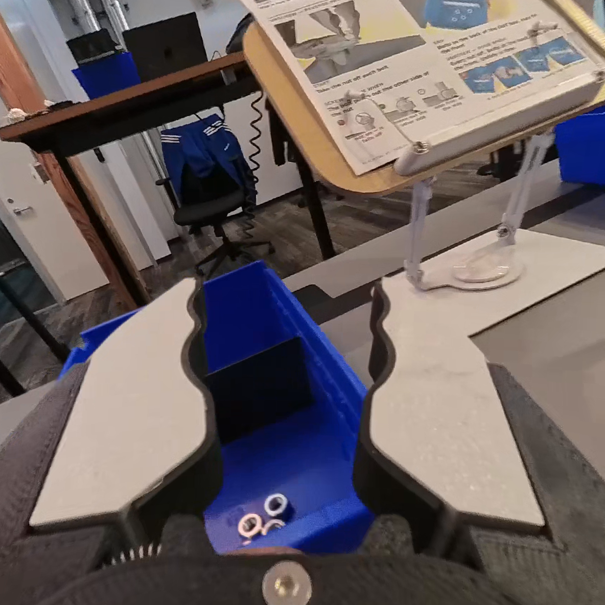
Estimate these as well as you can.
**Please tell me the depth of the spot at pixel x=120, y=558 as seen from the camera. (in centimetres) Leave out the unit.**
6.0

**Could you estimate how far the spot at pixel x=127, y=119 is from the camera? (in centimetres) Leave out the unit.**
146.0

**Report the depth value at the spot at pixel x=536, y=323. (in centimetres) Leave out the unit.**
37.3

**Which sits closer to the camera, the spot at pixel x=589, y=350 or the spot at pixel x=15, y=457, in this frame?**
spot at pixel x=15, y=457

